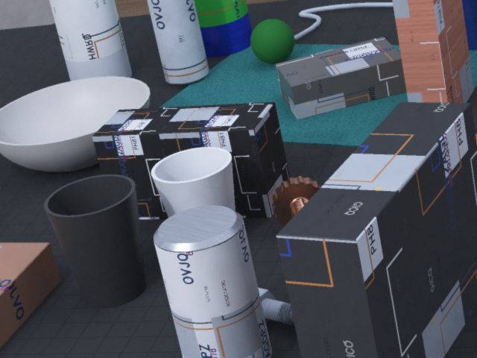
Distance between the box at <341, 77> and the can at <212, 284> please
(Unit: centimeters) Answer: 52.1
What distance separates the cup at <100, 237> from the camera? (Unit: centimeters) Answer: 111.6
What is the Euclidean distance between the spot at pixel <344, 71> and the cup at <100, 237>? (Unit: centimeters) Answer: 42.5
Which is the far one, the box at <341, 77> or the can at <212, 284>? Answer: box
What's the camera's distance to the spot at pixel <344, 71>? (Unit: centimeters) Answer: 143.9
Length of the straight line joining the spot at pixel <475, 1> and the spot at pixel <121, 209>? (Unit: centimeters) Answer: 56.5
